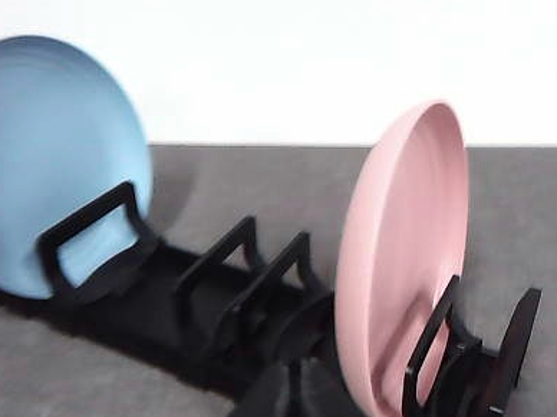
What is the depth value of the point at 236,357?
44.6 cm
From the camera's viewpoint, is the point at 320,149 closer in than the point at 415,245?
no
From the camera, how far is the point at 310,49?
73.2 cm
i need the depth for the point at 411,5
70.4 cm
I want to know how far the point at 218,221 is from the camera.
63.3 cm
